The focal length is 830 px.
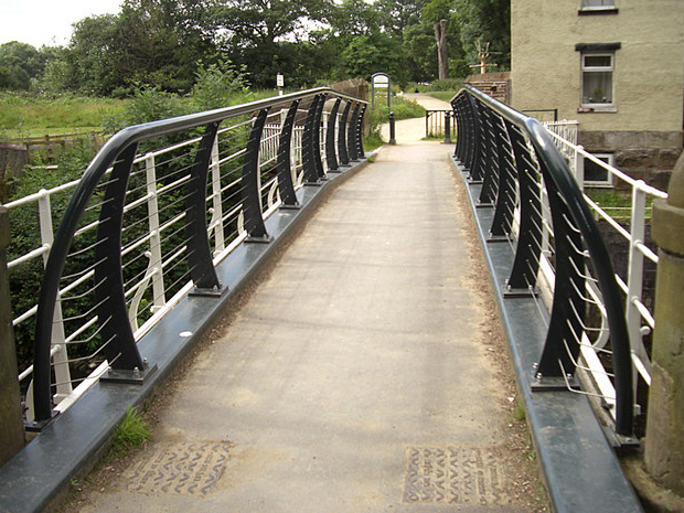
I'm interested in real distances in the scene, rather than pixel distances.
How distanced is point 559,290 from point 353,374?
52.6 inches

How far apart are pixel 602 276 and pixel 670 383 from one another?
441 millimetres

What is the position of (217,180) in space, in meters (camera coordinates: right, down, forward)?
(-0.92, -0.56, 6.12)

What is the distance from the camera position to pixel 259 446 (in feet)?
12.4

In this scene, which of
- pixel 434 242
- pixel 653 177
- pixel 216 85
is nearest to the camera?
pixel 434 242

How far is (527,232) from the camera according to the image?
4.86 metres

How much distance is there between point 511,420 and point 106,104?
161ft

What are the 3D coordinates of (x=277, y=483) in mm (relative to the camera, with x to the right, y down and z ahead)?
(-269, 947, 3442)

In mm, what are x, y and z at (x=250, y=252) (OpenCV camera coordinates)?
(-734, -36, 6664)

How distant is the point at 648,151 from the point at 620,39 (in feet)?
12.2

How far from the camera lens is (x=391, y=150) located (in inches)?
854

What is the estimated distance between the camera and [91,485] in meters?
3.43

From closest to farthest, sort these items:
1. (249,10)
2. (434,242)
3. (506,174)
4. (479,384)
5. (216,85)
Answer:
1. (479,384)
2. (506,174)
3. (434,242)
4. (216,85)
5. (249,10)

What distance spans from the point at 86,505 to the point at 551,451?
1.86m

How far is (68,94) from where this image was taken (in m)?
61.7

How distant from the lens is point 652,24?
86.3 ft

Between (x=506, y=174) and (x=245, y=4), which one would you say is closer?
(x=506, y=174)

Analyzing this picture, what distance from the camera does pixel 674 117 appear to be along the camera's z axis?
2675 centimetres

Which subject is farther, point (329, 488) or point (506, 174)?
point (506, 174)

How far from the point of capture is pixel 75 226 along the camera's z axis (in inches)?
140

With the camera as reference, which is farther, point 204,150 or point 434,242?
point 434,242

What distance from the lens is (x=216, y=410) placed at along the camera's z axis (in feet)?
13.7

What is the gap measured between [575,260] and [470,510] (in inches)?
46.4
